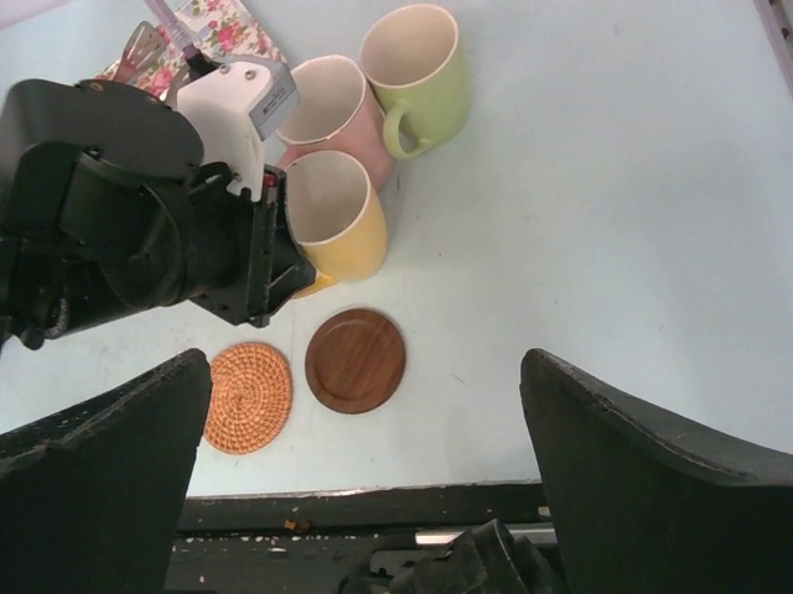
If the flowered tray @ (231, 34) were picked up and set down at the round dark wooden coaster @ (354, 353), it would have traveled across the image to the right.
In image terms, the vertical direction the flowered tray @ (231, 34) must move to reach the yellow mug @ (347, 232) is down.
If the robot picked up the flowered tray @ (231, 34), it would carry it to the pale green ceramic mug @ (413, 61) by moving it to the right in the frame.
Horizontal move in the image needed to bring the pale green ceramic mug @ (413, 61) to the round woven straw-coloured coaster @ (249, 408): left.
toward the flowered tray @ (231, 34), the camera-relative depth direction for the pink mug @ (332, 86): farther
